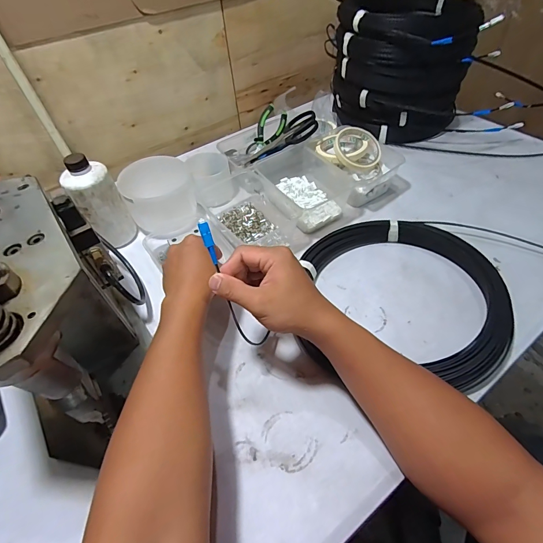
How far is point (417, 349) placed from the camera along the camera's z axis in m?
0.44

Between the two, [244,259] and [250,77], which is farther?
[250,77]

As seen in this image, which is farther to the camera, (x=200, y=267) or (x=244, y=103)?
(x=244, y=103)

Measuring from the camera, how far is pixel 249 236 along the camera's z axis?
592 mm

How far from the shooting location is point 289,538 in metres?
0.32

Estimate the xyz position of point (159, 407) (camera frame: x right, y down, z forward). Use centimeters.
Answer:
(-9.8, 11.9, 29.7)

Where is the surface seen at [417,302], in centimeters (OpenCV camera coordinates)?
(21.4, 4.5, 48.3)

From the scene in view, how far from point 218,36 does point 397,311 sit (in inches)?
30.23

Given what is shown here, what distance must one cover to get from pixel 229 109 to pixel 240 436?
852 mm

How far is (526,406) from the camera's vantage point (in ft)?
3.34

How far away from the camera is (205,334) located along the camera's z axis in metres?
0.48

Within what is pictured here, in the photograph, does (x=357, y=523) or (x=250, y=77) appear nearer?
(x=357, y=523)

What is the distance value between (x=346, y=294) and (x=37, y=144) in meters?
0.72

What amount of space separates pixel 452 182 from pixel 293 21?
0.61 meters

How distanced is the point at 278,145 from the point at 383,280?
34.8 centimetres

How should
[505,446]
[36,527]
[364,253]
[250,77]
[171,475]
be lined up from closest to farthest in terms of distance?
1. [171,475]
2. [505,446]
3. [36,527]
4. [364,253]
5. [250,77]

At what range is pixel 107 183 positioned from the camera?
1.755 ft

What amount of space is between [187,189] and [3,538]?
1.647 ft

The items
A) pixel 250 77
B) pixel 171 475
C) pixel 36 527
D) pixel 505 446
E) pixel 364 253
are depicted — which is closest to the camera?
pixel 171 475

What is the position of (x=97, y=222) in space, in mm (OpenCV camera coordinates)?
(-285, -81, 554)

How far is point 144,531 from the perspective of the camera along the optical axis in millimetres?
234

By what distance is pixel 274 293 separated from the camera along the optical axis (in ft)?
1.08

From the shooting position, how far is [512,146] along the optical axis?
0.71 m
